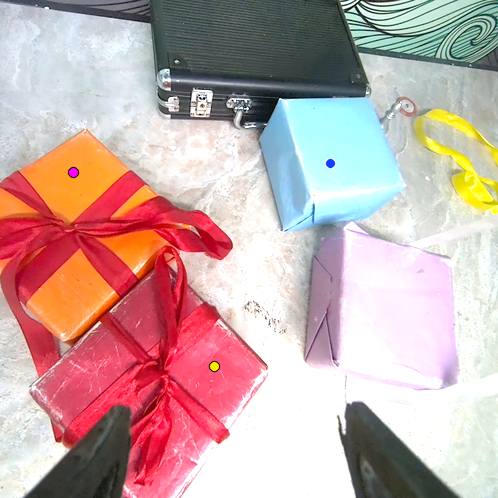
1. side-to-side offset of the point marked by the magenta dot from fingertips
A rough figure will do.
left 147 millimetres
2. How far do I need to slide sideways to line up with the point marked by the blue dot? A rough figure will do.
right 107 millimetres
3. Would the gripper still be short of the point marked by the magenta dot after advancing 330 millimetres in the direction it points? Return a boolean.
false
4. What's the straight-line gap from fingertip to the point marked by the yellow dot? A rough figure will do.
~141 millimetres
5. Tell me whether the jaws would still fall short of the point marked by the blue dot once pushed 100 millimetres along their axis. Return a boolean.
true
